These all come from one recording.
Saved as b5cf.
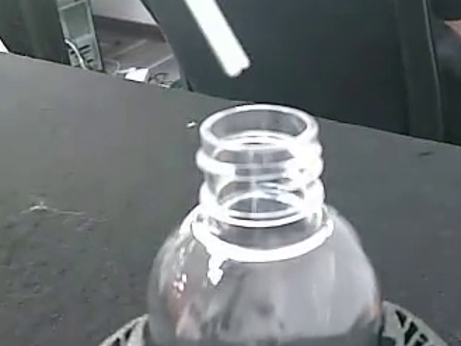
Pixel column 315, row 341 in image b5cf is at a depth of 4.3 in.
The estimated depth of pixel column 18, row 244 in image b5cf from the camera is 16.6 in.
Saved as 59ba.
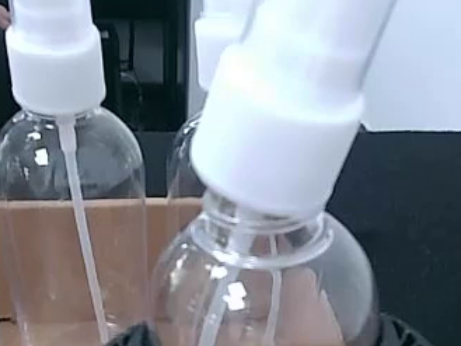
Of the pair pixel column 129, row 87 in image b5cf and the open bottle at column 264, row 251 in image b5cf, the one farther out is pixel column 129, row 87 in image b5cf.
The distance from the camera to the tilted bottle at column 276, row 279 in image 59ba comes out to 4.2 in.
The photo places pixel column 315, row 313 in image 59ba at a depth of 4.2 in.
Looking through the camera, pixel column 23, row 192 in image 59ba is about 7.2 in away.
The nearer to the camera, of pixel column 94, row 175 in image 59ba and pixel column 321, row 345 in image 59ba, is pixel column 321, row 345 in image 59ba.
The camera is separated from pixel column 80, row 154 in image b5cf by 20.7 in.
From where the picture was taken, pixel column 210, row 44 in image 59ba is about 6.9 in away.
